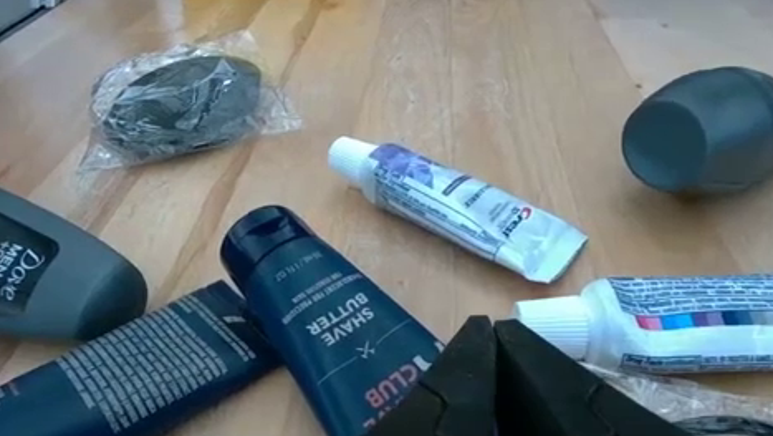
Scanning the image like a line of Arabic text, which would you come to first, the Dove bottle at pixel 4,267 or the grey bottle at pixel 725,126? the grey bottle
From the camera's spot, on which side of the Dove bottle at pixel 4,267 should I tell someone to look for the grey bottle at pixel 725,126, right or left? right
